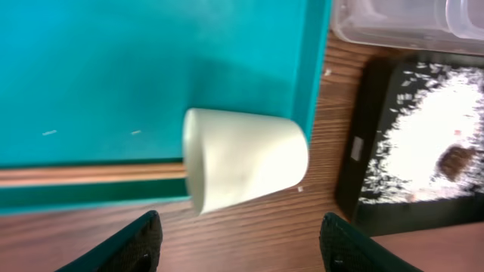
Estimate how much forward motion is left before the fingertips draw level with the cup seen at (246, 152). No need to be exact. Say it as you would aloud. seventy-three millimetres
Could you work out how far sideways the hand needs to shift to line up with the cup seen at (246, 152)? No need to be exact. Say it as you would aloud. right by four millimetres
